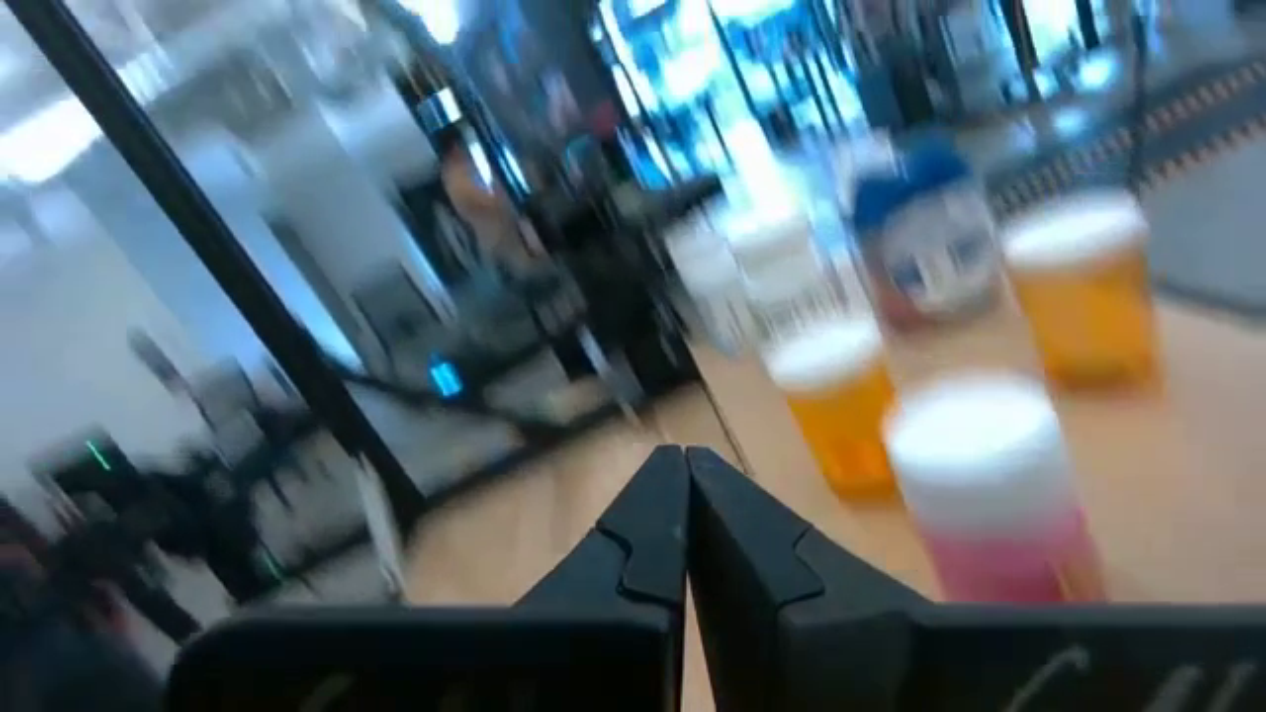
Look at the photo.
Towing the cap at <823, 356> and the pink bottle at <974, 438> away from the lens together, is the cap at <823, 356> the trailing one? no
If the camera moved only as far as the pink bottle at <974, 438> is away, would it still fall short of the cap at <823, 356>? yes
